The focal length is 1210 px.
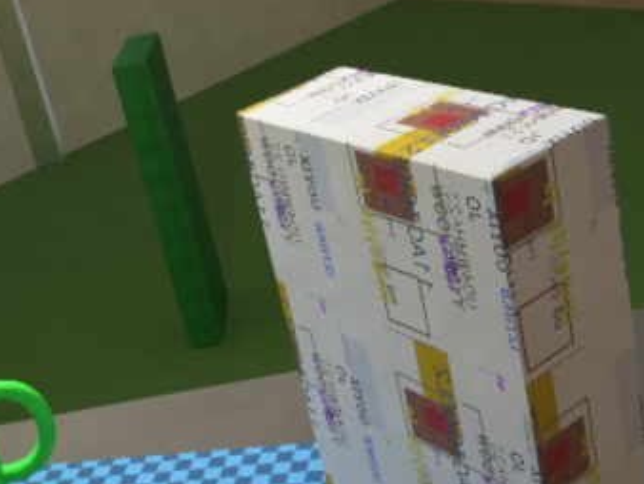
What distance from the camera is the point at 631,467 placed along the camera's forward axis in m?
0.493

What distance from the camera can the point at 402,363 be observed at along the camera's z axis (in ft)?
1.642

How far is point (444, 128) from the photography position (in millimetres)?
455

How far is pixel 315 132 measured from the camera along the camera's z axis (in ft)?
1.576

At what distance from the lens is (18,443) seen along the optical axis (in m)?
0.757

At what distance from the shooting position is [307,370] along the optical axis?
571mm

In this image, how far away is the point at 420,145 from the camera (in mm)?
445
